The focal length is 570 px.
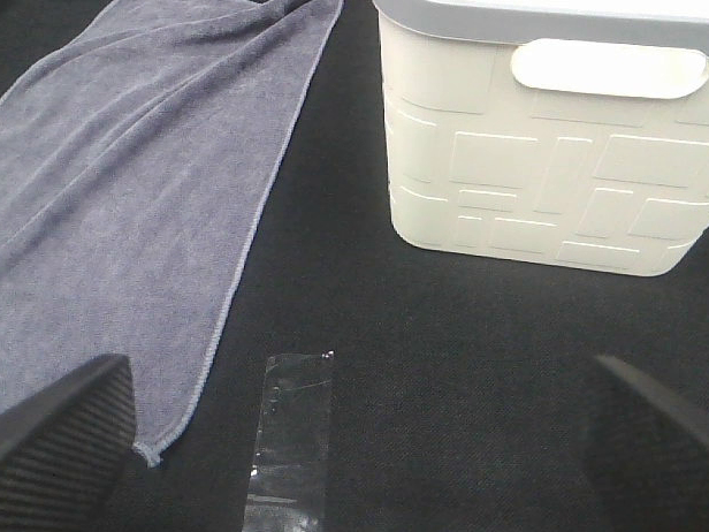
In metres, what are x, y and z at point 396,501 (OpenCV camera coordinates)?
(0.023, 0.129, 0.322)

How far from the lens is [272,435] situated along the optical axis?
346 mm

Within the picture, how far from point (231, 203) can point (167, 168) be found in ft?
0.24

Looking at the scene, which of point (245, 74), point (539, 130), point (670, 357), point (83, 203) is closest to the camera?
point (539, 130)

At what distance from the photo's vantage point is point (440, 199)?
36.5 cm

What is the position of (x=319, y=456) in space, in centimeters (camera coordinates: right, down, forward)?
(-2.0, 11.0, 33.8)

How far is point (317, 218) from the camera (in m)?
0.45

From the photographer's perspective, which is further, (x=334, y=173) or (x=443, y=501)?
(x=334, y=173)

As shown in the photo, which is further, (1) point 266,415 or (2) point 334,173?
(2) point 334,173

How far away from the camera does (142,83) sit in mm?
556

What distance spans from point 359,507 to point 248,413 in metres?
0.09

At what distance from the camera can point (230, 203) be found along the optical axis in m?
0.46

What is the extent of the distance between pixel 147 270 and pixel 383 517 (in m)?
0.24

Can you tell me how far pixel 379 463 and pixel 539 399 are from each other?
10.6cm

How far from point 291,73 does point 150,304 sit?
284 millimetres

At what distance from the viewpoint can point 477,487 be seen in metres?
0.33

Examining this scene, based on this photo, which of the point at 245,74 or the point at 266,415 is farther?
the point at 245,74

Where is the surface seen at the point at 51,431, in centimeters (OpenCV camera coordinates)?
(-4.7, 2.5, 9.0)

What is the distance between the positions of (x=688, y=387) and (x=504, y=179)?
17.4 centimetres

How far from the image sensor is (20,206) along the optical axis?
0.46 m

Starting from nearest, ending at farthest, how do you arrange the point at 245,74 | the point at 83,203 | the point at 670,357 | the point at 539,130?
the point at 539,130 → the point at 670,357 → the point at 83,203 → the point at 245,74

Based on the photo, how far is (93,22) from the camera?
62.5 cm

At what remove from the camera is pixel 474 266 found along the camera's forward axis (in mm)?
419
